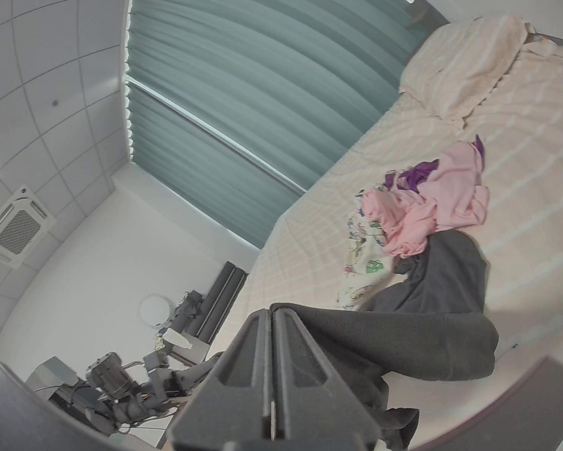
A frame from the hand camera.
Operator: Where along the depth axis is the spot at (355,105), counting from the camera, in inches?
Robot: around 50.5 inches
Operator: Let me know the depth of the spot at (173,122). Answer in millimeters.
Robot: around 1913 millimeters
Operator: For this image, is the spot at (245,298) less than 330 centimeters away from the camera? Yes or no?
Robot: yes
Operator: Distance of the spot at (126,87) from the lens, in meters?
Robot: around 1.657 meters
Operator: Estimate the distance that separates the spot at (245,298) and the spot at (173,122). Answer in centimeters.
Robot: around 206.4 centimeters
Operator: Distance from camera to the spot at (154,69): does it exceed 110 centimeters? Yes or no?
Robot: yes
